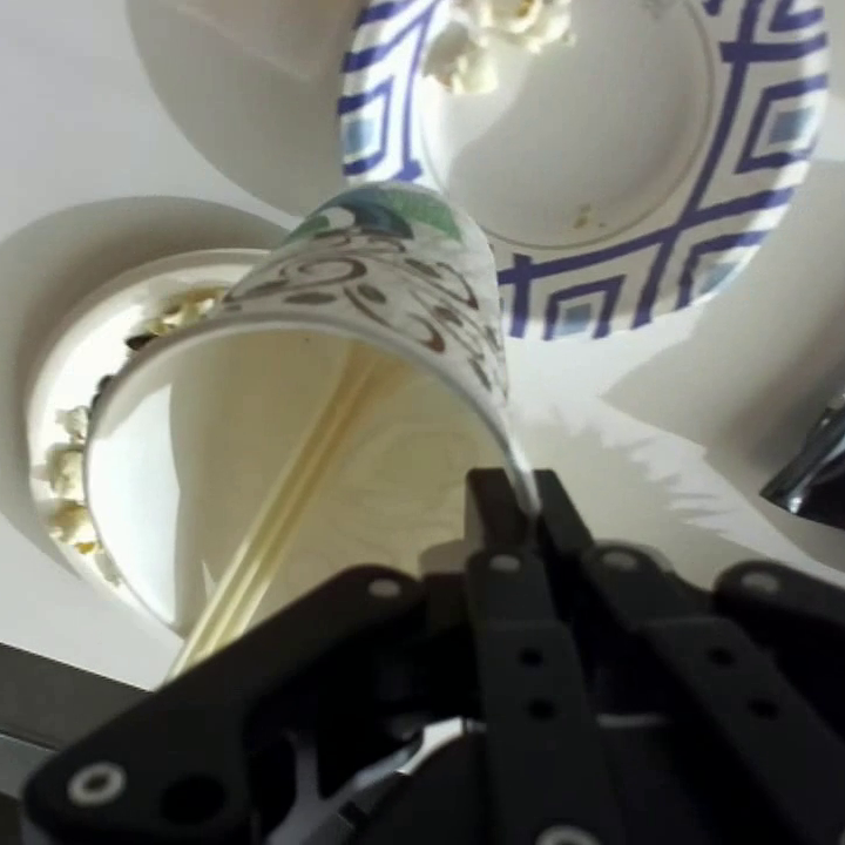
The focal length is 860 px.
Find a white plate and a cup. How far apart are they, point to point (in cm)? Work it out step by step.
White plate: pixel (623, 166), depth: about 30.8 cm
Cup: pixel (295, 424), depth: about 20.1 cm
Offset across the image: about 14.3 cm
Depth offset = 30.8 - 20.1 = 10.7 cm
Straight-line distance = sqrt(offset across the image^2 + depth offset^2) = sqrt(14.3^2 + 10.7^2) = 17.9 cm
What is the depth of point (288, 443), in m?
0.200
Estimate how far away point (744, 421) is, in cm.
35.3
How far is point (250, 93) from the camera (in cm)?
31.6
